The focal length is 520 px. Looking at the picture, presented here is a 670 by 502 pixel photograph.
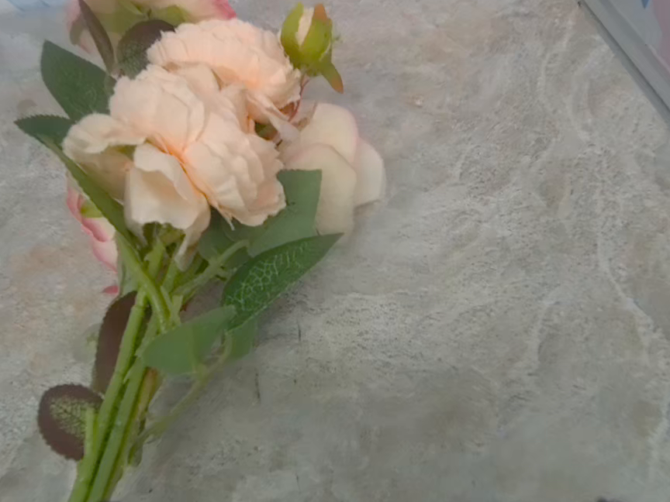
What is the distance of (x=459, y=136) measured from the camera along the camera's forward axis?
0.290 m

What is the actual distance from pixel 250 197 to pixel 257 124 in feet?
0.118

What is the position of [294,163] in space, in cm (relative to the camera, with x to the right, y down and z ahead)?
(-1.8, -3.7, 23.4)

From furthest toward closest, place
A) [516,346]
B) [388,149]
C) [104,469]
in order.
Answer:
[388,149] > [516,346] > [104,469]

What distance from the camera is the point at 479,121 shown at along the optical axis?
0.295 metres

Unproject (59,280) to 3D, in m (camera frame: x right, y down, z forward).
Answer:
(-0.131, 0.013, 0.258)

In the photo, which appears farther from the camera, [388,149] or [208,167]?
[388,149]

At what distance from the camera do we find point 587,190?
0.853 feet

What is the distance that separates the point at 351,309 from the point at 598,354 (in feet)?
0.348

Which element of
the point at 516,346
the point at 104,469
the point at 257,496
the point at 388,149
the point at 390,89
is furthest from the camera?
the point at 390,89

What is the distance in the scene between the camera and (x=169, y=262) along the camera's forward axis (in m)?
0.191

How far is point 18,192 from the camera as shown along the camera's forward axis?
0.293m

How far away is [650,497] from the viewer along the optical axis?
18.1 centimetres

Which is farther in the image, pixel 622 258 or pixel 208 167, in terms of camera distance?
pixel 622 258

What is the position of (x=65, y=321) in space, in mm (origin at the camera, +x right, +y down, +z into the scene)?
(-121, 29, 245)

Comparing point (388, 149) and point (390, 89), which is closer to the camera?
point (388, 149)

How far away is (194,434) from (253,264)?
6.9 centimetres

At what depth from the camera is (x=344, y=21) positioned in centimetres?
36.2

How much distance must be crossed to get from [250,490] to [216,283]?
0.238ft

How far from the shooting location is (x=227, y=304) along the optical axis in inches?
7.43

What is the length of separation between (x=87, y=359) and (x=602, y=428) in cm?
21.4

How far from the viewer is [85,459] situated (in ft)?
0.532

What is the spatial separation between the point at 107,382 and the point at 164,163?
0.069 metres
